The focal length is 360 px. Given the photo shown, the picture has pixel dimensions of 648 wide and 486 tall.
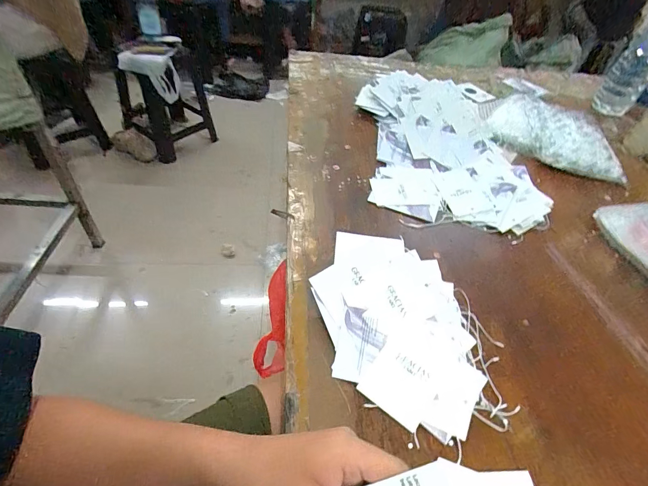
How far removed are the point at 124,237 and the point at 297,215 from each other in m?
1.428

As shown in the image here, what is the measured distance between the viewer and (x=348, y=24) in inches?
98.74

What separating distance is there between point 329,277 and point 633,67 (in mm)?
856

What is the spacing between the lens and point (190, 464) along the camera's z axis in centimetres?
25.1

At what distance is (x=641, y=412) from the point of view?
1.143 ft

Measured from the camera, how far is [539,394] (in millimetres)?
350

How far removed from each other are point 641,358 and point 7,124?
1.270 m

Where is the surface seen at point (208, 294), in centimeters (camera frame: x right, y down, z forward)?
(-41.7, 18.7, 128.0)

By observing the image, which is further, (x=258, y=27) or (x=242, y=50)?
(x=242, y=50)

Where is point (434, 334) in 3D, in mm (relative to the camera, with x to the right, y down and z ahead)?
(107, 89, 344)

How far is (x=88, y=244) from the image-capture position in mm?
1272

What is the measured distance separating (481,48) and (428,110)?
5.934ft

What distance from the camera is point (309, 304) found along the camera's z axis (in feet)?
1.266

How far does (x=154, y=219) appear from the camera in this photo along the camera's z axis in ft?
5.384

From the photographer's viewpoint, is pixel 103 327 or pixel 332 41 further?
pixel 332 41

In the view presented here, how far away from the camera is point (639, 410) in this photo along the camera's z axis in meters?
0.349

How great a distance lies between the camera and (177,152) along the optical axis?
1815 mm

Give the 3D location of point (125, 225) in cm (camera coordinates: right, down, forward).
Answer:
(-91.6, -8.0, 163.9)

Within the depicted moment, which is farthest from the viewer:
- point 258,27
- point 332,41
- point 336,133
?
point 332,41

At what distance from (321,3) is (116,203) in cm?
177.8

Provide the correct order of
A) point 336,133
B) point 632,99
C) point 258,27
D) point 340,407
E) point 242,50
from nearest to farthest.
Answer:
point 340,407
point 336,133
point 632,99
point 258,27
point 242,50

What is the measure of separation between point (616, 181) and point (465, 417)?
1.823 ft

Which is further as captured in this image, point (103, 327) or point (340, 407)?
point (103, 327)
